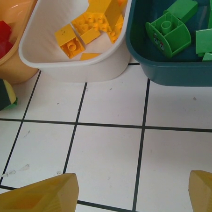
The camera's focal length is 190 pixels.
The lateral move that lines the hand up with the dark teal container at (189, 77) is 6.6 cm to the right.
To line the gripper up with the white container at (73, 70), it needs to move 7.6 cm to the left.
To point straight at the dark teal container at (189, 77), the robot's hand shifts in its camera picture up.
